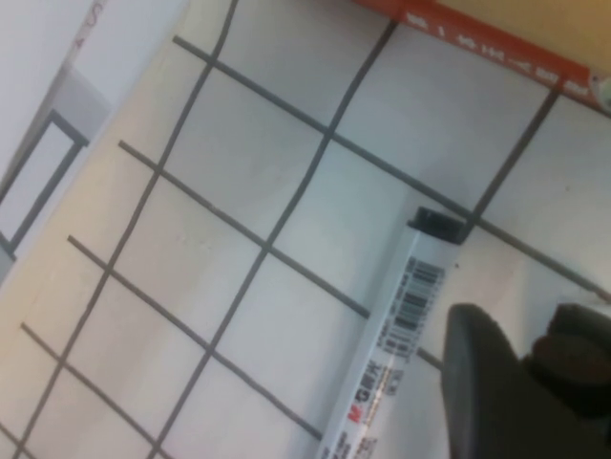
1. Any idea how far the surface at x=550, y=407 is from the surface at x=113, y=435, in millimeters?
171 mm
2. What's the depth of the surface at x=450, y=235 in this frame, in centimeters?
15.4 cm
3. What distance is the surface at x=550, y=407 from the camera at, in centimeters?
7.6 cm
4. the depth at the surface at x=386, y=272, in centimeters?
17.0 cm
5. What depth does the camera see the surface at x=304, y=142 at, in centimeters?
18.0 cm
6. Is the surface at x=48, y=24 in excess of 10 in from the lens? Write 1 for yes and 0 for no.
0
